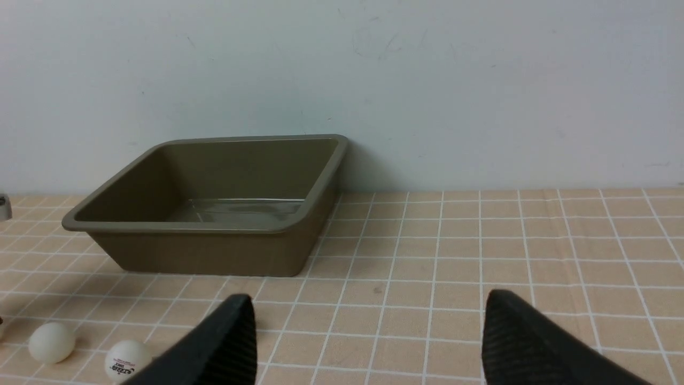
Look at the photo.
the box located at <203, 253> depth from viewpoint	0.552 meters
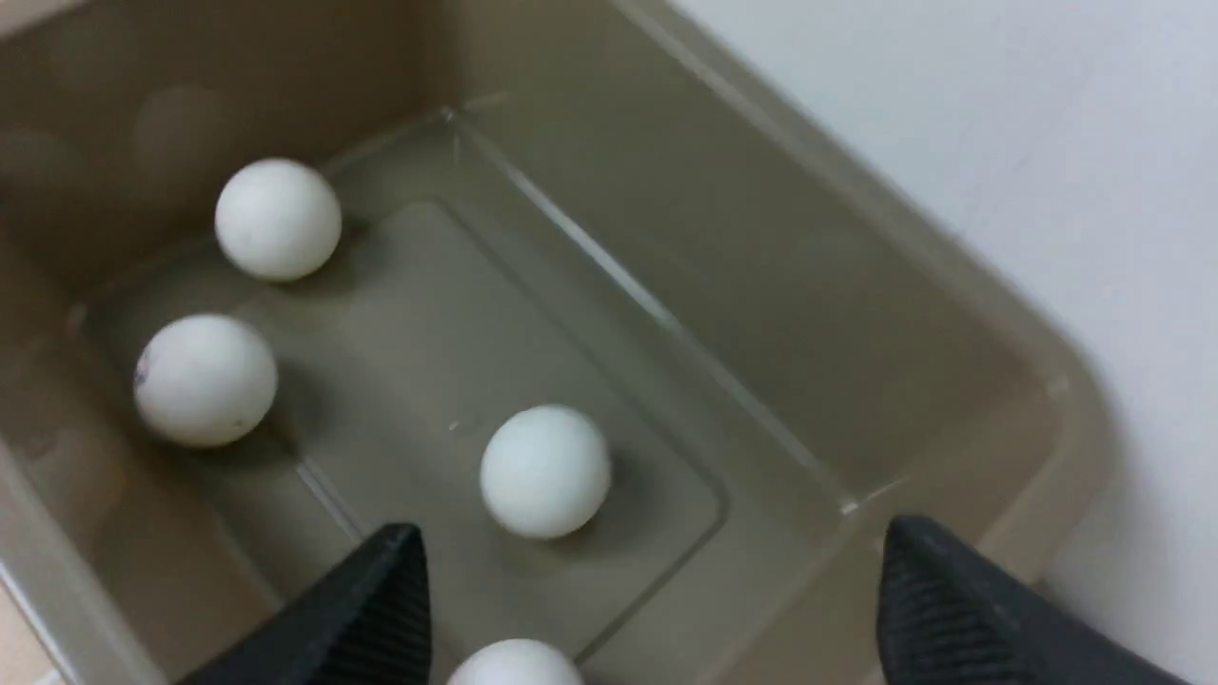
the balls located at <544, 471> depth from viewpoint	0.264 meters
